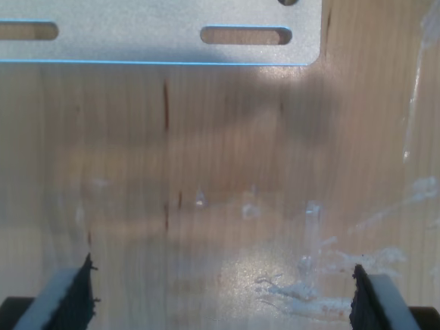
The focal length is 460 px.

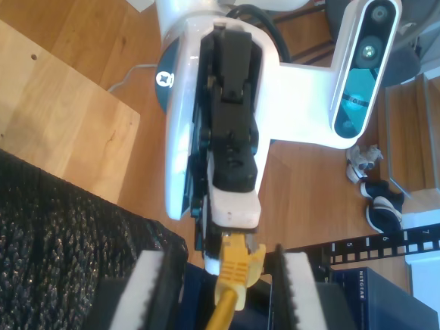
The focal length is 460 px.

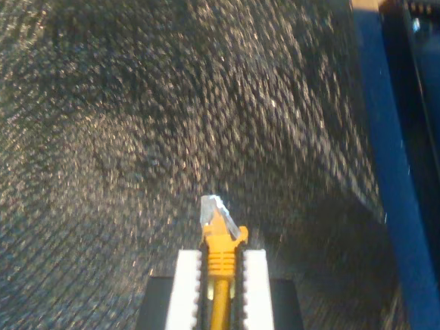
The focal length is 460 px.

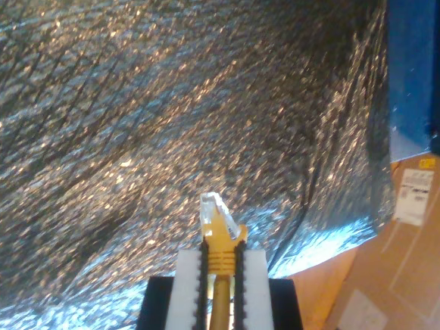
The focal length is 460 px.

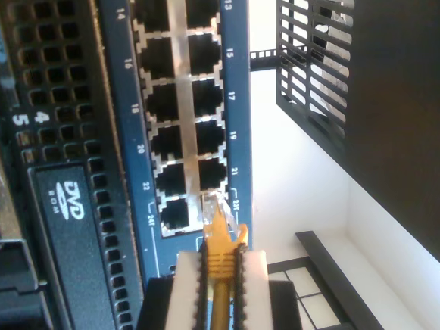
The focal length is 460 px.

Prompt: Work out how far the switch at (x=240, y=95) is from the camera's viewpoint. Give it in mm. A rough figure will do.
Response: 152 mm

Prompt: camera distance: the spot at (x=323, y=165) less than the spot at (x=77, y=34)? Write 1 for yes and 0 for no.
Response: 0

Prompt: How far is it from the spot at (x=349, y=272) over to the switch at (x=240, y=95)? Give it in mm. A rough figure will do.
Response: 4884 mm

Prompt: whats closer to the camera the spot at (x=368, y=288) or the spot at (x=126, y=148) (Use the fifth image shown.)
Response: The spot at (x=126, y=148)

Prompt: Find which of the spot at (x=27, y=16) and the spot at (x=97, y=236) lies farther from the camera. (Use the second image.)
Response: The spot at (x=27, y=16)

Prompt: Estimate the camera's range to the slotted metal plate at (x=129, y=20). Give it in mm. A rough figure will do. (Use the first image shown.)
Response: 140 mm

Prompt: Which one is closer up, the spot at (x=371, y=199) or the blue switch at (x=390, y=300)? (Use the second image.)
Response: The blue switch at (x=390, y=300)

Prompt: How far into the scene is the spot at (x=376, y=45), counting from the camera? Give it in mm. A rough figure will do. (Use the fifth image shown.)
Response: 361 mm

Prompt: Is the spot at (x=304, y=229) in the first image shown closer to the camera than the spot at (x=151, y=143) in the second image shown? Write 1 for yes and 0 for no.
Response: 1

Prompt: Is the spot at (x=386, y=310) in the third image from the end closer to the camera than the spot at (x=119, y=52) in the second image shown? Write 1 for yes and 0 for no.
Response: 1

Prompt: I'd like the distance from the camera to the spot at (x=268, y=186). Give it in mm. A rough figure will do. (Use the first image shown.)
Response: 164 mm

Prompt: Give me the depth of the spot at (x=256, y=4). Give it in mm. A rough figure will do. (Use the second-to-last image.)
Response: 289 mm

